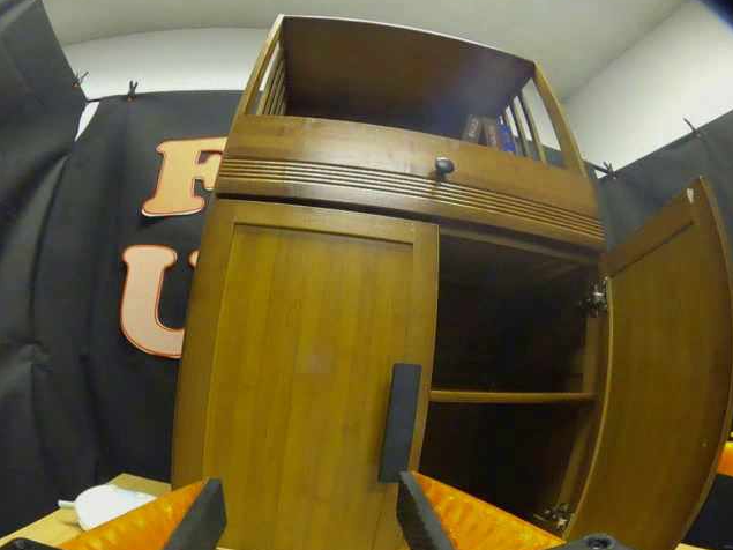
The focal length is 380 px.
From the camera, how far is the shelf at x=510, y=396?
The distance from the camera to the shelf at x=510, y=396 is 41.6 cm.
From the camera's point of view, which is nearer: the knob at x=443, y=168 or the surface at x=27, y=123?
Of the knob at x=443, y=168 and the surface at x=27, y=123, the camera is closer to the knob at x=443, y=168.
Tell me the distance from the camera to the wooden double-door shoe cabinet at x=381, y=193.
Measured from the camera, the wooden double-door shoe cabinet at x=381, y=193 is 44.8 cm away.
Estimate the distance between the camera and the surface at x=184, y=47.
From where the picture was taken, the surface at x=184, y=47 is about 124.3 cm away.
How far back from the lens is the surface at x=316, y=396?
Relative to the camera, the surface at x=316, y=396 sits at a depth of 36.9 cm.
